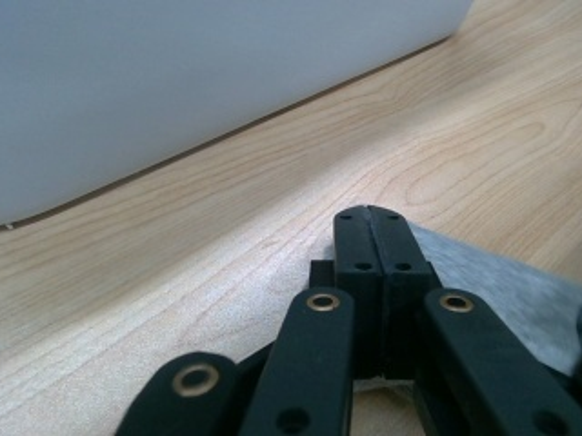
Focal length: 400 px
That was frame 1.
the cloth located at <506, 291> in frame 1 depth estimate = 10 centimetres.
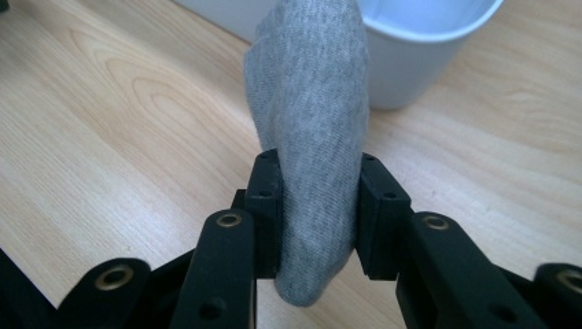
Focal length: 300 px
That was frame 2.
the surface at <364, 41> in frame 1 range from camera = 19 centimetres.
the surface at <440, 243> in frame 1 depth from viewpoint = 12 centimetres.
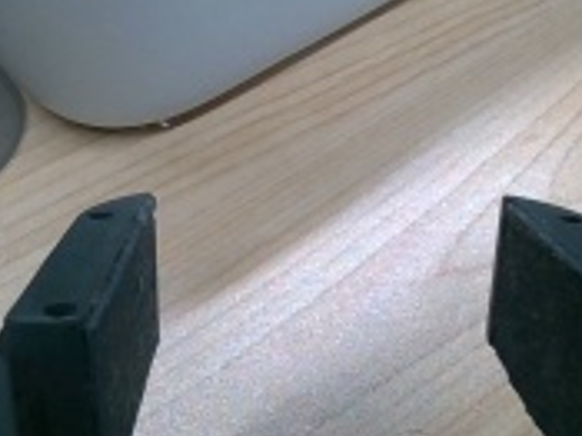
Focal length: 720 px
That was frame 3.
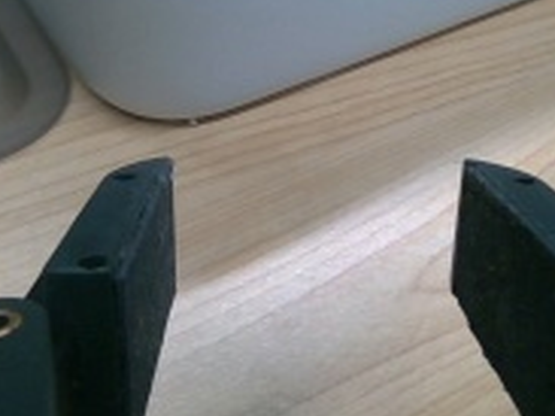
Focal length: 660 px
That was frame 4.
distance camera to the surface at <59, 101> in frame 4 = 17 centimetres.
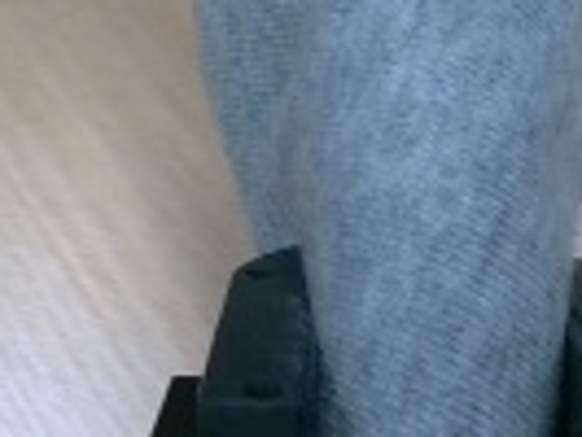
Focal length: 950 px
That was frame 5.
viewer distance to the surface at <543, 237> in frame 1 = 15 centimetres.
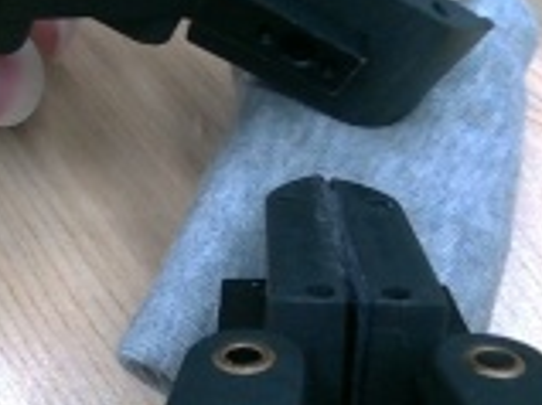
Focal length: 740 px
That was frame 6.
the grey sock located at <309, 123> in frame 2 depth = 8 centimetres.
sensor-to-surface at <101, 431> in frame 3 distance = 7 centimetres.
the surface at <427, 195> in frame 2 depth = 18 centimetres.
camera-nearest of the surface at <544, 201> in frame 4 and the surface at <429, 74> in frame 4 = The surface at <544, 201> in frame 4.
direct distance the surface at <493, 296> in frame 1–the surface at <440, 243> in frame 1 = 3 centimetres.
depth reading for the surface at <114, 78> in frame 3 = 15 centimetres.
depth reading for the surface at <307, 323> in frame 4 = 14 centimetres.
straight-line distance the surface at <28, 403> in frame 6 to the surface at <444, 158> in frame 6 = 8 centimetres.
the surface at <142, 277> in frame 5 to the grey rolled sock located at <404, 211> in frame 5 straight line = 7 centimetres.
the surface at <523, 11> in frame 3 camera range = 19 centimetres.
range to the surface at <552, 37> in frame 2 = 21 centimetres.
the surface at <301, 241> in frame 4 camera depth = 16 centimetres.
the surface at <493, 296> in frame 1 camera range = 10 centimetres.
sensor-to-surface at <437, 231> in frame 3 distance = 15 centimetres.
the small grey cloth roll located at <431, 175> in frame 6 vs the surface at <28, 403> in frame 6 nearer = The small grey cloth roll located at <431, 175> in frame 6.
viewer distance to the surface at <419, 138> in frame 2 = 19 centimetres.
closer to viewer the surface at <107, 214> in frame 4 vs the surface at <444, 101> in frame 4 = The surface at <107, 214> in frame 4.
